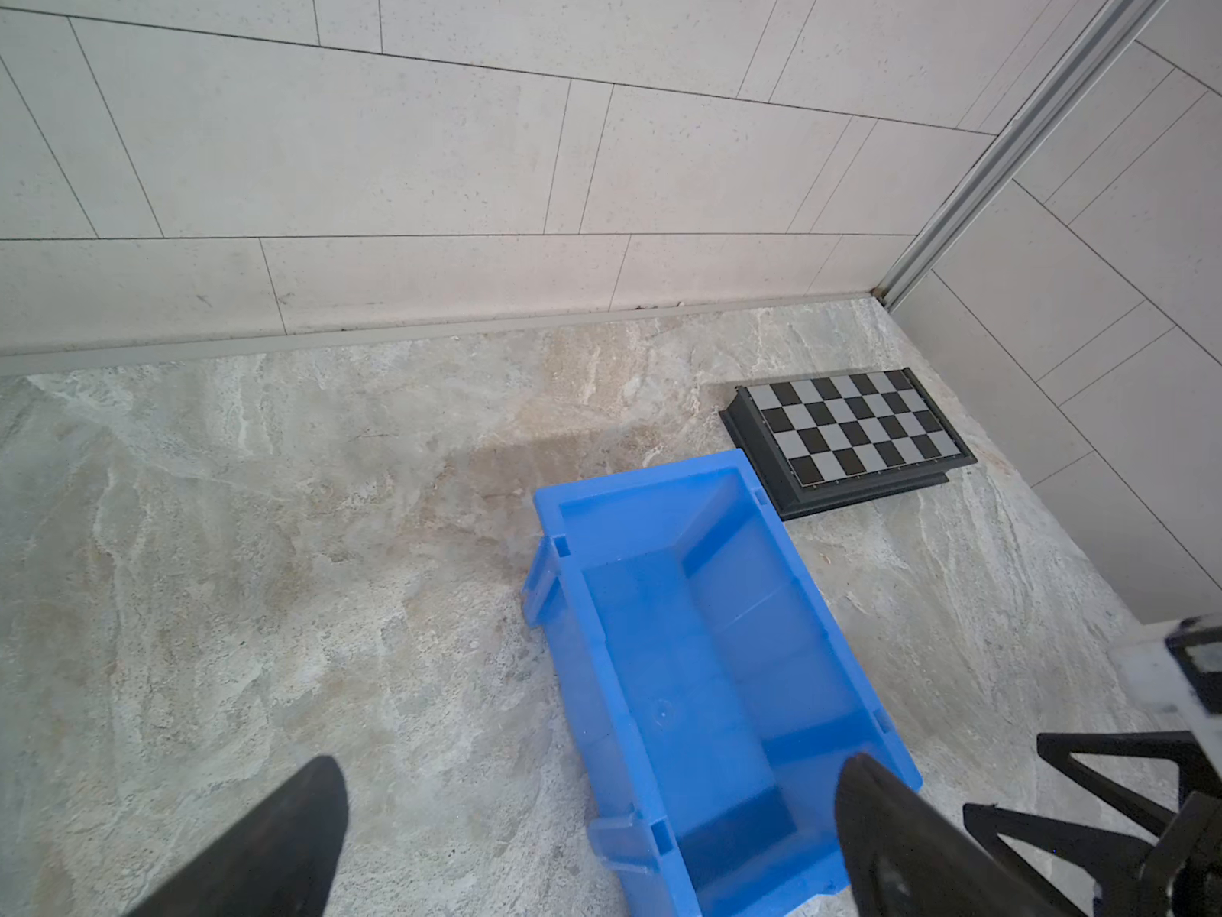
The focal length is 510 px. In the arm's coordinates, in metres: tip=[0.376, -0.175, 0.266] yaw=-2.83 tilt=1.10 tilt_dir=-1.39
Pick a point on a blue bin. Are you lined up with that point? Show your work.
Blue bin: pixel (723, 704)
Spot straight below the gripper: (488, 824)
Gap right in the image ≈ 0.164 m
Gap up in the image ≈ 0.071 m
Image right, in the arm's axes = (cos(yaw), sin(yaw)) = (cos(-2.83), sin(-2.83)) = (-0.952, -0.307)
Image up, in the arm's axes = (-sin(yaw), cos(yaw)) = (0.307, -0.952)
Move = gap right · image right + gap up · image up = 0.164 · (-0.952, -0.307) + 0.071 · (0.307, -0.952) = (-0.134, -0.118) m
New position = tip + move = (0.376, -0.175) + (-0.134, -0.118) = (0.242, -0.293) m
Length of the move = √((-0.134)² + (-0.118)²) = 0.179 m
Lined up (within 0.02 m)? 0.179 ≥ 0.02, so no
